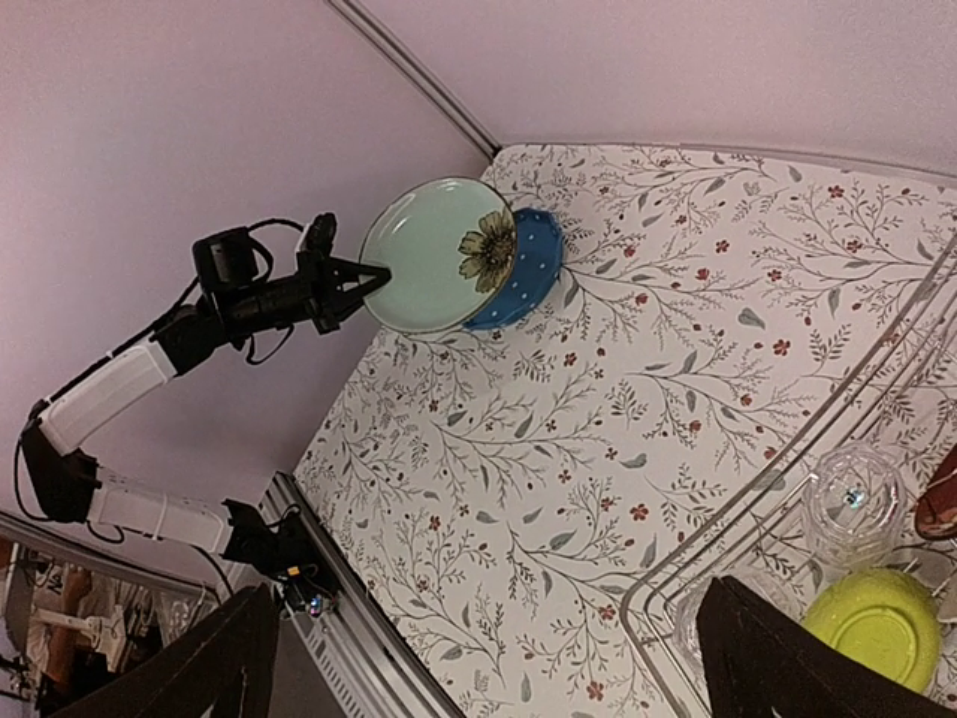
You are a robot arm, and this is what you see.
TCP vertical move in camera frame for the lime-green bowl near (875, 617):
Down.
the lime-green bowl L/R of the jaws:
Right.
the lime-green bowl along-axis offset from the gripper tips:
0.066 meters.
